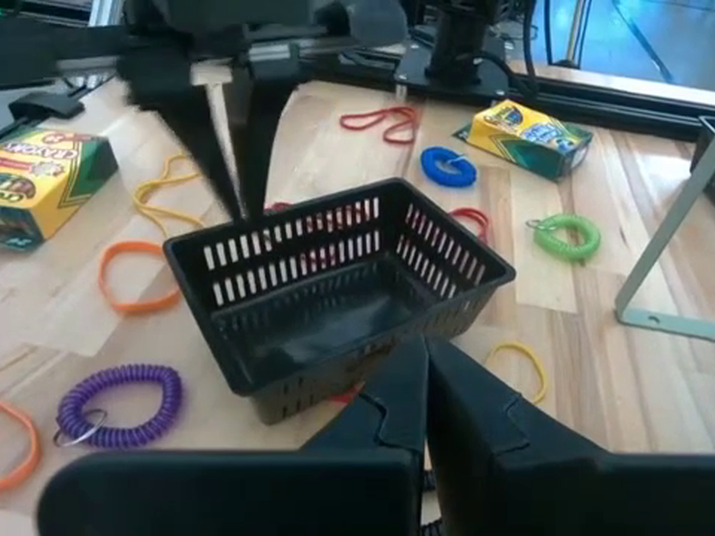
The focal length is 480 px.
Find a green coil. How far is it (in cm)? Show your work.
Position in the image: (565, 235)
Endpoints: (532, 231), (598, 242)
Size in pixels = √((598 − 532)² + (242 − 231)²) = 67 px
Actual size ≈ 5.1 cm
Distance = focal length × actual size ÷ size in pixels = 480 × 5.1 ÷ 67 = 36.5 cm
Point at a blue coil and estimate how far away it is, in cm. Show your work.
Position in the image: (450, 164)
Endpoints: (420, 154), (475, 181)
Size in pixels = √((475 − 420)² + (181 − 154)²) = 61 px
Actual size ≈ 5.7 cm
Distance = focal length × actual size ÷ size in pixels = 480 × 5.7 ÷ 61 = 44.9 cm
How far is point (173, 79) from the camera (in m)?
0.199
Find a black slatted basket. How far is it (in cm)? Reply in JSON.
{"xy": [337, 298], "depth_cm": 30.9}
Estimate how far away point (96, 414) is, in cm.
23.5
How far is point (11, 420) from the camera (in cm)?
22.9
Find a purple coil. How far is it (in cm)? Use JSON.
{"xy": [121, 405], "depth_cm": 24.0}
